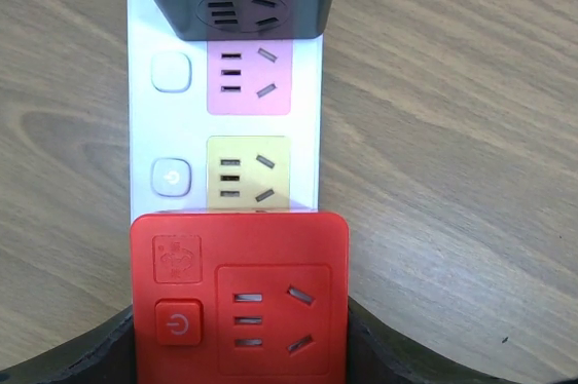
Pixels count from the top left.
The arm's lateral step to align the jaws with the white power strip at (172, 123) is 0.029 m to the left.
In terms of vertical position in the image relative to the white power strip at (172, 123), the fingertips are further down.
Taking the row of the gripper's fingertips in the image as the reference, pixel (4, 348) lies below it.
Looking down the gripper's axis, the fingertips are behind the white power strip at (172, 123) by 0.061 m.
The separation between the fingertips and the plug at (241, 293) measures 0.037 m.
